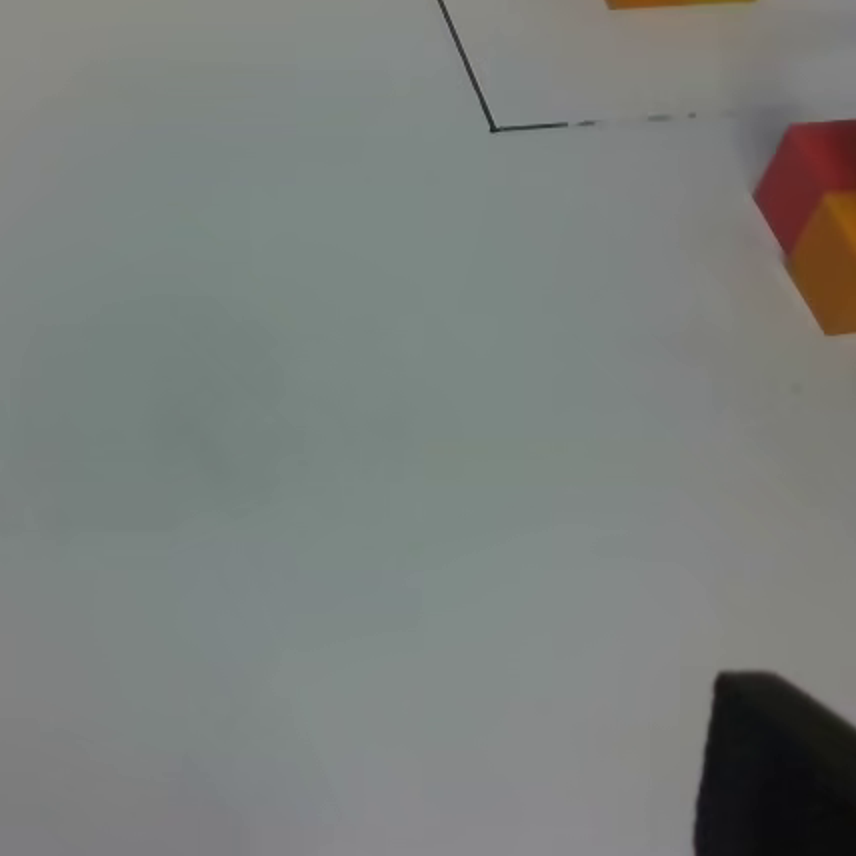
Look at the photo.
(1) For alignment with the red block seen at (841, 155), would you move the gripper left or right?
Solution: Right, I think.
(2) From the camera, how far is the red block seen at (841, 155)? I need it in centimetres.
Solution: Somewhere near 48.5 centimeters.
